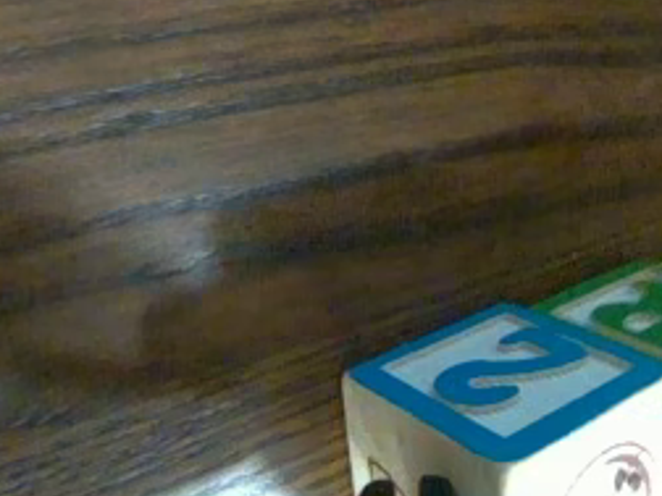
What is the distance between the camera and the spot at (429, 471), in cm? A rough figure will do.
Around 10 cm.

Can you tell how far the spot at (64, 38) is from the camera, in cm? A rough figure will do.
Depth: 8 cm.

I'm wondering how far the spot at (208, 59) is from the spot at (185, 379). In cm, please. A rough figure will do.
approx 4 cm

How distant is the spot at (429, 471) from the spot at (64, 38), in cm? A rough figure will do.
About 6 cm apart.

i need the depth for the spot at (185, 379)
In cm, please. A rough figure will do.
It's 10 cm away.

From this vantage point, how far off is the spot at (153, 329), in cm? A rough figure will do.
It's about 9 cm away.

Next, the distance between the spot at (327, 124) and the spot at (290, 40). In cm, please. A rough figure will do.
1 cm or so.

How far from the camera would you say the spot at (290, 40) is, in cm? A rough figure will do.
About 10 cm.

